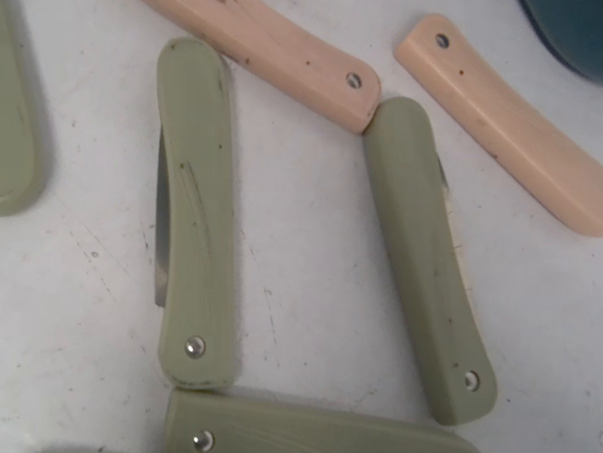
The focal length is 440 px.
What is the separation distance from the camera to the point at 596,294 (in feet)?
0.604

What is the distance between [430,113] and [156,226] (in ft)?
0.358

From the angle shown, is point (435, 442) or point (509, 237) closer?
point (435, 442)

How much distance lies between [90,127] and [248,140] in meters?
0.051

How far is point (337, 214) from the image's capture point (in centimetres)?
15.3

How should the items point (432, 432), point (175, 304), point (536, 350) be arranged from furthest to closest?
point (536, 350) → point (432, 432) → point (175, 304)

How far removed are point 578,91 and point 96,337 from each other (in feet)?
0.668

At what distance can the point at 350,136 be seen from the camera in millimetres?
162

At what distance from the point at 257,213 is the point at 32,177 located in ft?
0.223

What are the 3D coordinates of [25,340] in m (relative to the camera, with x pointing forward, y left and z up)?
(0.108, 0.077, -0.029)

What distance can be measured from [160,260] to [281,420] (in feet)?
0.180

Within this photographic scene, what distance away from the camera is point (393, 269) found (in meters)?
0.152

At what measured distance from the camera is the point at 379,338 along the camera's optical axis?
5.83 inches

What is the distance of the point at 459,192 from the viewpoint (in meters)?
0.174

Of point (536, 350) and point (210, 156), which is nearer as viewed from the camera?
point (210, 156)

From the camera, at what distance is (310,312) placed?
0.464 ft

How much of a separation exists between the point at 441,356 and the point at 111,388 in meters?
0.100

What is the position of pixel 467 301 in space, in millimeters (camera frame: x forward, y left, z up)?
(152, -51, -23)

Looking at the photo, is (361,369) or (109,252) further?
(361,369)

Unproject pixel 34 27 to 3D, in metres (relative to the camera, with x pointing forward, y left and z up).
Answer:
(0.130, 0.085, 0.059)

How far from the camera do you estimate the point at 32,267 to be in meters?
0.113

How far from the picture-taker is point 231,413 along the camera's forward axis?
117 millimetres

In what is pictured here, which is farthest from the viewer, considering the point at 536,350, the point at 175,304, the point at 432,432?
the point at 536,350
